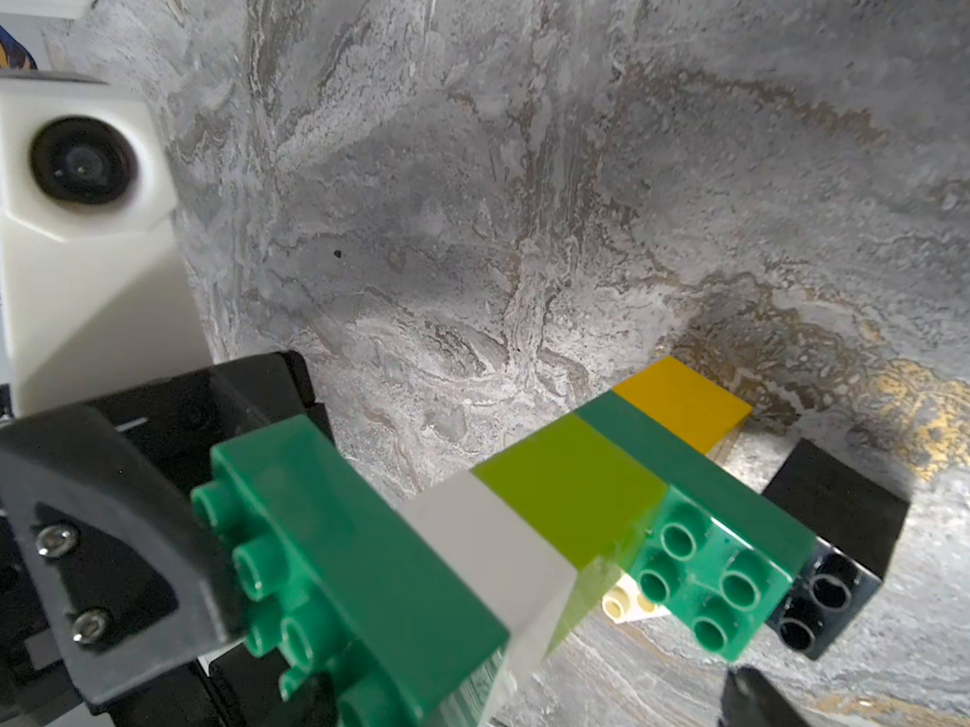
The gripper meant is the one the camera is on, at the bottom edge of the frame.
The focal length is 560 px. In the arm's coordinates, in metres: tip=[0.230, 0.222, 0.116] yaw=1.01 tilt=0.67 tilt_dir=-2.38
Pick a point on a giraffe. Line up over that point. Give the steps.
Giraffe: at (577, 485)
Going straight down, the gripper lands at: (672, 558)
Error right in the image ~ -0.017 m
Error up in the image ~ 0.019 m
Image right, in the arm's axes = (cos(yaw), sin(yaw)) = (cos(1.01), sin(1.01)) = (0.532, 0.847)
Image up, in the arm's axes = (-sin(yaw), cos(yaw)) = (-0.847, 0.532)
Move = error right * image right + error up * image up = -0.017 * (0.532, 0.847) + 0.019 * (-0.847, 0.532) = (-0.025, -0.004) m
Goal = tip + move = (0.230, 0.222) + (-0.025, -0.004) = (0.205, 0.218) m
Distance to move = sqrt((-0.025)**2 + (-0.004)**2) = 0.025 m
Lined up to begin with (within 0.02 m)? 0.025 >= 0.02, so no
